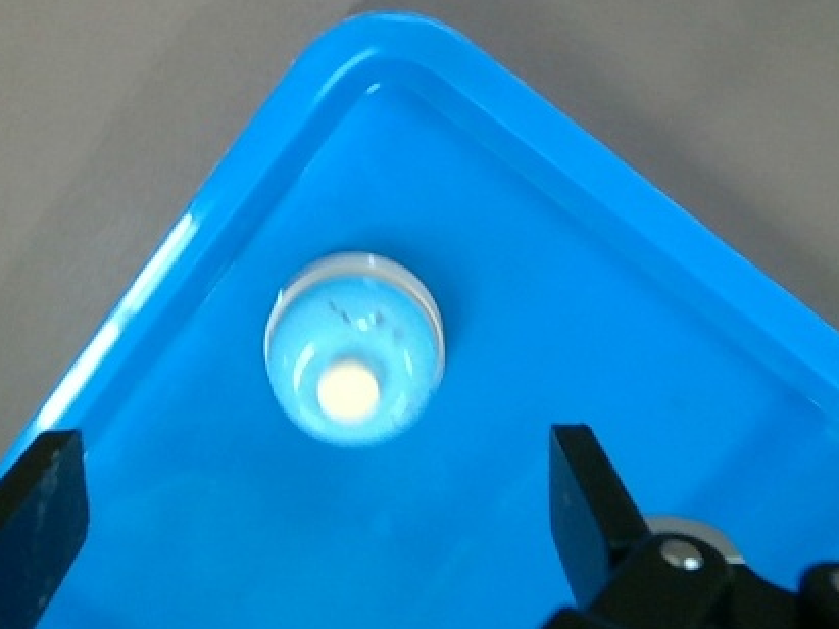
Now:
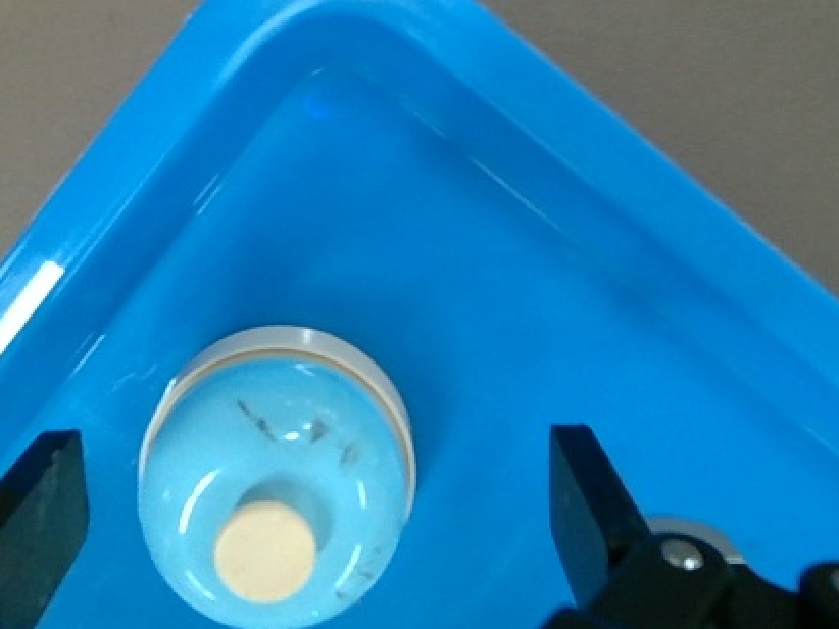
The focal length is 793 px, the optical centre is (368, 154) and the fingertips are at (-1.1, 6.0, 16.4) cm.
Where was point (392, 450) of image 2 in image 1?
[426, 331]
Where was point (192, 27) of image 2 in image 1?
[295, 70]
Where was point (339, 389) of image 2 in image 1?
[392, 295]
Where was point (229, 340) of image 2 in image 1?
[321, 260]
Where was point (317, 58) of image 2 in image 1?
[378, 80]
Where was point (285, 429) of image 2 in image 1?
[357, 317]
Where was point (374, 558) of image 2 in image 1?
[416, 400]
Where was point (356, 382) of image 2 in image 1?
[402, 290]
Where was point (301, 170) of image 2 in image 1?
[367, 150]
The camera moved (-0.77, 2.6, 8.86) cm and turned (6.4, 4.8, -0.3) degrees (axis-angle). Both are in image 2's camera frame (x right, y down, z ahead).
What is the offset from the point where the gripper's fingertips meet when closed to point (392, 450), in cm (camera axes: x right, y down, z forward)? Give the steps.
Match in image 1: (426, 331)
Lens distortion: small
With the camera's turn undone = (426, 331) rotated by (-6.4, -4.8, 0.3) degrees = (359, 426)
Parallax in x = 359 − 392 = -33 px
Pixels from centre = 359 − 368 = -9 px
Depth = (focal length × move right − pixels from centre × move ahead) / parallax = (793 × (-0.77) − (-9) × 8.86) / (-33) = (-610.61 − (-79.74)) / (-33) = -530.87 / (-33) = 16.1 cm
Right of the camera = (x − centre x) × depth / focal length = (392 − 368) × 16.1 / 793 = 0.5 cm
Down from the camera = (y − centre y) × depth / focal length = (450 − 154) × 16.1 / 793 = 6.0 cm
Offset = (right, down, depth) − fingertips = (0.5, 6.0, 16.1) − (-1.1, 6.0, 16.4) = (1.6, 0.0, -0.3) cm
Between the fingers? yes
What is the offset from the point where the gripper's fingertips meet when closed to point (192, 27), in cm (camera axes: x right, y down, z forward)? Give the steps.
Match in image 1: (295, 70)
Lens distortion: small
With the camera's turn undone = (295, 70) rotated by (-6.4, -4.8, 0.3) degrees = (228, 158)
Parallax in y = 158 − 27 = 131 px
Pixels from centre = 158 − 154 = 4 px
Depth = (focal length × move down − pixels from centre × move ahead) / parallax = (793 × 2.6 − 4 × 8.86) / 131 = (2061.8 − 35.44) / 131 = 2026.36 / 131 = 15.5 cm
Right of the camera = (x − centre x) × depth / focal length = (192 − 368) × 15.5 / 793 = -3.4 cm
Down from the camera = (y − centre y) × depth / focal length = (27 − 154) × 15.5 / 793 = -2.5 cm
Offset = (right, down, depth) − fingertips = (-3.4, -2.5, 15.5) − (-1.1, 6.0, 16.4) = (-2.3, -8.5, -0.9) cm
Between the fingers? no
